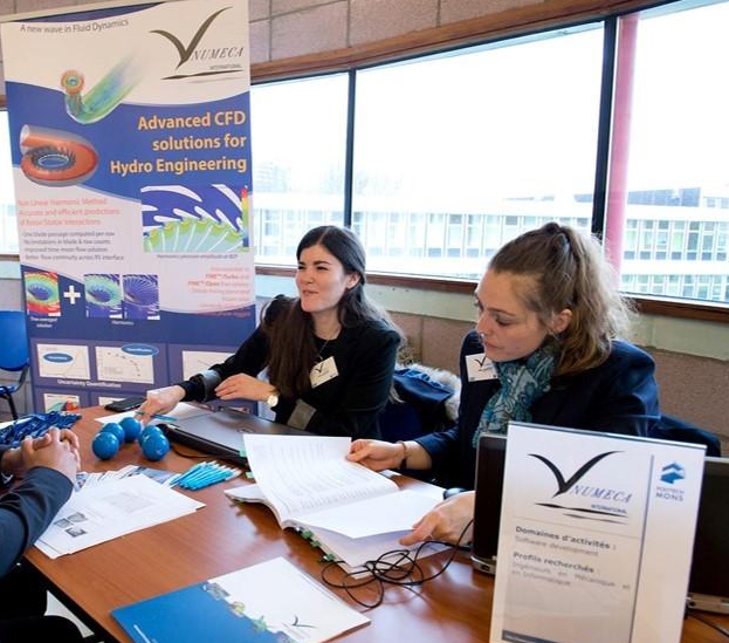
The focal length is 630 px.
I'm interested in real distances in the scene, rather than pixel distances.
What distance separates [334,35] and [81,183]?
141cm

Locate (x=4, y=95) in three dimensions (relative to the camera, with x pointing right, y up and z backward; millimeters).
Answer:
(-2313, 1449, -4039)

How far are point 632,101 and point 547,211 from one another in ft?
1.74

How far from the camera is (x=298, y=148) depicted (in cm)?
355

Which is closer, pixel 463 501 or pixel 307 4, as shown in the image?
pixel 463 501

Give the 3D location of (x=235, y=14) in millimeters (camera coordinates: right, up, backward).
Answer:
(-543, 1293, -2653)

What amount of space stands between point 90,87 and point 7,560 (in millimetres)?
2421

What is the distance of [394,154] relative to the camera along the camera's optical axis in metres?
3.16

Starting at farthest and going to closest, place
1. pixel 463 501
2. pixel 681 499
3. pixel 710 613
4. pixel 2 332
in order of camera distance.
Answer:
1. pixel 2 332
2. pixel 463 501
3. pixel 710 613
4. pixel 681 499

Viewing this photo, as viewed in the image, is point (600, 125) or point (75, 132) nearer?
point (600, 125)

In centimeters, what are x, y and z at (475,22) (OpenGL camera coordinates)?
(46, 124, -262)

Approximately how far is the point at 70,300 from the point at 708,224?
273 cm

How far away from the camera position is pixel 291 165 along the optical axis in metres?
3.59

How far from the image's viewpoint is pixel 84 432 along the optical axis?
5.73 ft

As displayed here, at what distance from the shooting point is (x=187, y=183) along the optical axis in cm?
280

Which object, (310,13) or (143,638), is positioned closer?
(143,638)

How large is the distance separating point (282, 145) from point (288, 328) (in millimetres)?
1787

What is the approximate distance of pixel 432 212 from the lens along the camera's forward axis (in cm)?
307

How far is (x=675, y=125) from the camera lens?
226 cm

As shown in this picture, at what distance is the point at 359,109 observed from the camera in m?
3.25

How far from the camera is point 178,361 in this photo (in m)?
2.94

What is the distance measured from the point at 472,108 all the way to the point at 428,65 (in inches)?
12.9

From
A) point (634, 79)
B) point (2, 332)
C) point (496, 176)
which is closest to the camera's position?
point (634, 79)
